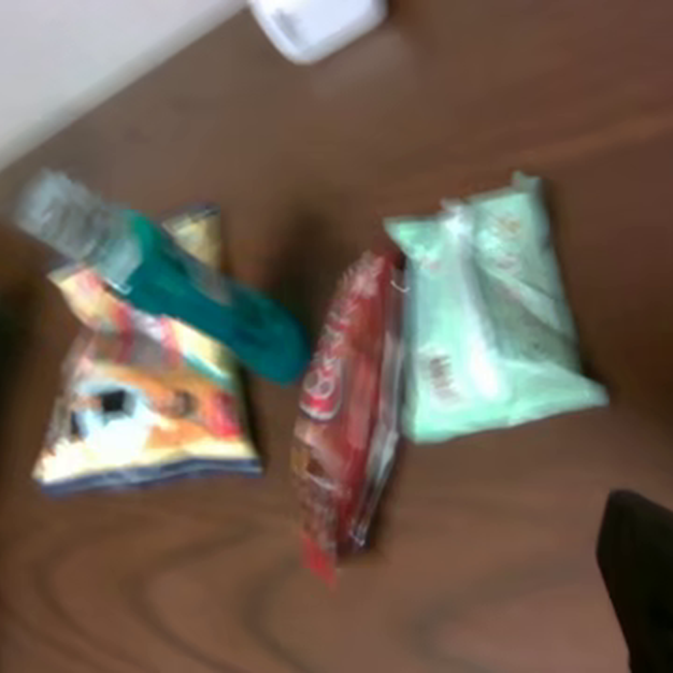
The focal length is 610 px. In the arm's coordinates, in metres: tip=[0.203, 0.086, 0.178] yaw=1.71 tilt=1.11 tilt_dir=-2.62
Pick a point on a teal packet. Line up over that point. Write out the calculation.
Teal packet: pixel (490, 333)
Spot straight below the gripper: (580, 640)
Gap right in the image ≈ 0.001 m
Gap up in the image ≈ 0.114 m
Image right, in the arm's axes = (cos(yaw), sin(yaw)) = (cos(1.71), sin(1.71)) = (-0.139, 0.990)
Image up, in the arm's axes = (-sin(yaw), cos(yaw)) = (-0.990, -0.139)
Move = gap right * image right + gap up * image up = 0.001 * (-0.139, 0.990) + 0.114 * (-0.990, -0.139) = (-0.113, -0.015) m
New position = tip + move = (0.203, 0.086) + (-0.113, -0.015) = (0.090, 0.071) m
Distance to move = sqrt((-0.113)^2 + (-0.015)^2) = 0.114 m
Lined up before the move (within 0.02 m)? 0.114 >= 0.02, so no
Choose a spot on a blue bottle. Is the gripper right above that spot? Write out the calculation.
Blue bottle: pixel (96, 232)
Spot straight below the gripper: (580, 640)
Gap right in the image ≈ -0.132 m
Gap up in the image ≈ 0.162 m
Image right, in the arm's axes = (cos(yaw), sin(yaw)) = (cos(1.71), sin(1.71)) = (-0.139, 0.990)
Image up, in the arm's axes = (-sin(yaw), cos(yaw)) = (-0.990, -0.139)
Move = gap right * image right + gap up * image up = -0.132 * (-0.139, 0.990) + 0.162 * (-0.990, -0.139) = (-0.142, -0.153) m
New position = tip + move = (0.203, 0.086) + (-0.142, -0.153) = (0.061, -0.067) m
Distance to move = sqrt((-0.142)^2 + (-0.153)^2) = 0.209 m
Lined up (within 0.02 m)? 0.209 >= 0.02, so no
